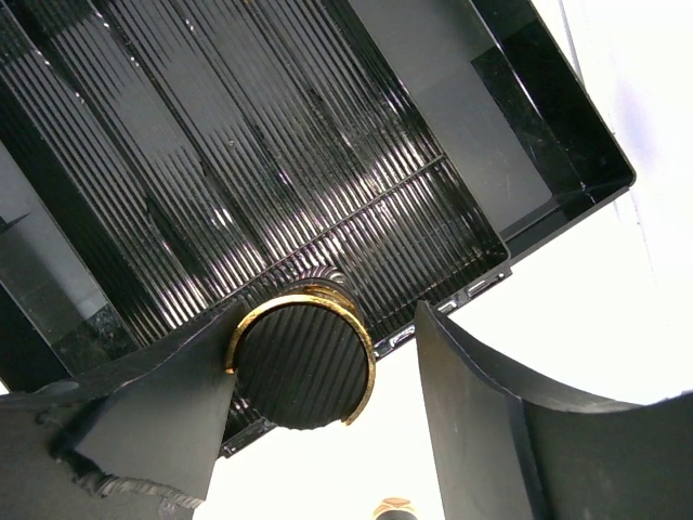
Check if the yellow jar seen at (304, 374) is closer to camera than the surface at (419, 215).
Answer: Yes.
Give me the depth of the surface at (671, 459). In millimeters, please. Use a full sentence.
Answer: Relative to the camera, the surface at (671, 459) sits at a depth of 38 millimeters.
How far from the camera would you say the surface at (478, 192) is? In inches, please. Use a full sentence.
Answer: The range from the camera to the surface at (478, 192) is 11.6 inches.
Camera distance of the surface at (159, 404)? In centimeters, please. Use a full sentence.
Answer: The depth of the surface at (159, 404) is 8.5 centimeters.
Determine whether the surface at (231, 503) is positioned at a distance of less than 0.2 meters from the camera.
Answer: No.
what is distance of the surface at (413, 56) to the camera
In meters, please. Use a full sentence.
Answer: In this image, the depth of the surface at (413, 56) is roughly 0.287 meters.
